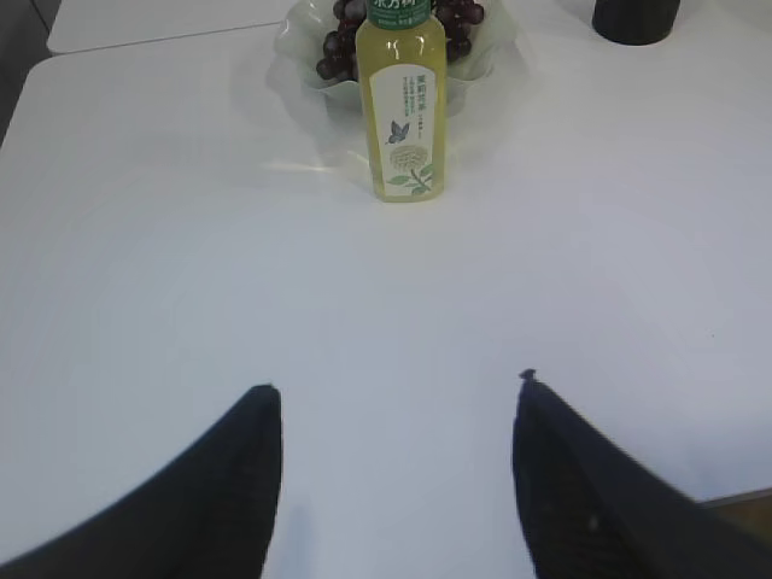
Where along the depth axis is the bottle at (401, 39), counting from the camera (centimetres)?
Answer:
38.0 centimeters
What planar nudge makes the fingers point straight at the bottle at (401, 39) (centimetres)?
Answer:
right 0.5 centimeters / up 7.4 centimeters
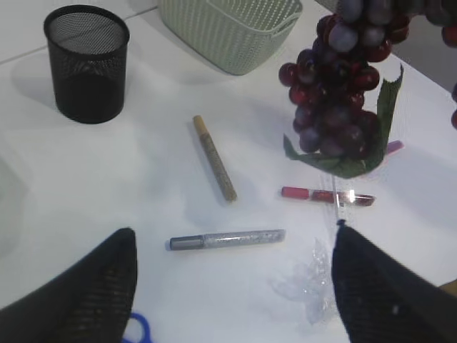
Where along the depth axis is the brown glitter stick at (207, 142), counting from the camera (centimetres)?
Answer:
44.2 centimeters
